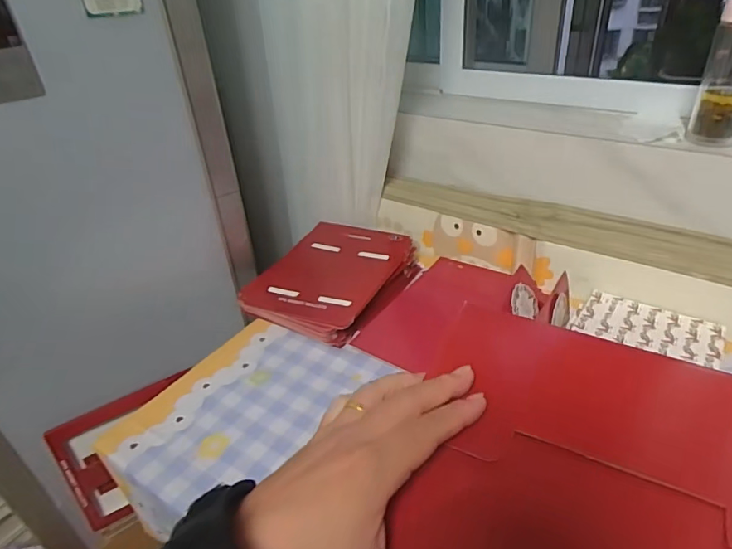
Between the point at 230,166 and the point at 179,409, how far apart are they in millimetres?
367

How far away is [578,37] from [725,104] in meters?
0.494

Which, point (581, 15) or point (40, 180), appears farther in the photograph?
point (581, 15)

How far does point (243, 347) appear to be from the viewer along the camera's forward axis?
0.730 meters

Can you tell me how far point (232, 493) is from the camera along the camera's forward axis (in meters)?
0.244

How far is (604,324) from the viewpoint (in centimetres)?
68.0

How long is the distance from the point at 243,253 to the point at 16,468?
2.261 ft

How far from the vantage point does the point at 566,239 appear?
2.364ft

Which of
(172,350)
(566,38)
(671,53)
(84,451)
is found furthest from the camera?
(172,350)

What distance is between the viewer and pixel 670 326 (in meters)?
0.672

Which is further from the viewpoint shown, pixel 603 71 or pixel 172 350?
pixel 172 350

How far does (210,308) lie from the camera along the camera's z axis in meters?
1.365

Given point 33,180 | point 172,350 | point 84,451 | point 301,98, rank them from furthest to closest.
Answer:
point 172,350
point 301,98
point 84,451
point 33,180

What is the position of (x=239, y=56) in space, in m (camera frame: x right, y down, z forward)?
(-0.233, -0.401, 0.913)

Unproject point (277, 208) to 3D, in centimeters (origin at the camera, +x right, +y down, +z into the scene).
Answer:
(-19.0, -14.2, 106.6)

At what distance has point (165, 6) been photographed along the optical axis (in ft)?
2.091

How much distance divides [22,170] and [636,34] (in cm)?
110.6

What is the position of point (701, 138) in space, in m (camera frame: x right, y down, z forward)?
(0.486, -0.196, 0.698)

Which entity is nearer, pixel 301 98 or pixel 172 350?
pixel 301 98

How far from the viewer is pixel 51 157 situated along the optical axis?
24.94 inches

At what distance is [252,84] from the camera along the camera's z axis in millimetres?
931

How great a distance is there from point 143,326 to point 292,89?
0.704 metres

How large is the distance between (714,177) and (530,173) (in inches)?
11.19
